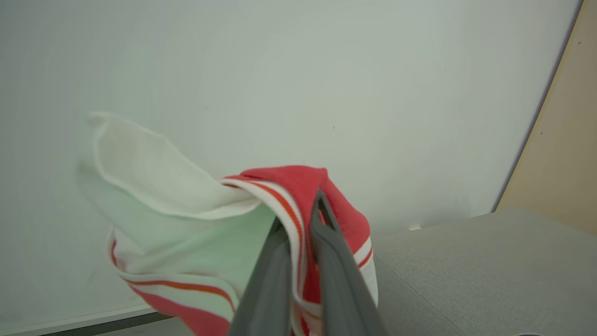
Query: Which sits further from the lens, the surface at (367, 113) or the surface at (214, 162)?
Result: The surface at (367, 113) is the farther one.
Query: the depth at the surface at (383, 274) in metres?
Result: Maybe 0.537 m.
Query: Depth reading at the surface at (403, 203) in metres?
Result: I'd estimate 0.986 m.
